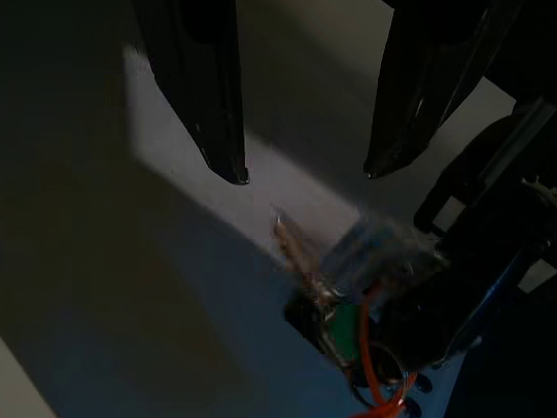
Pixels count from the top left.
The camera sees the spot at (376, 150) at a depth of 102 millimetres.
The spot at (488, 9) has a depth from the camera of 66 millimetres.
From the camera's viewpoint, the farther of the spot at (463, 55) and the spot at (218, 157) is the spot at (218, 157).
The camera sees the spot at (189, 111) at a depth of 81 millimetres.
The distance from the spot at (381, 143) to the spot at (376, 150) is 5 millimetres.
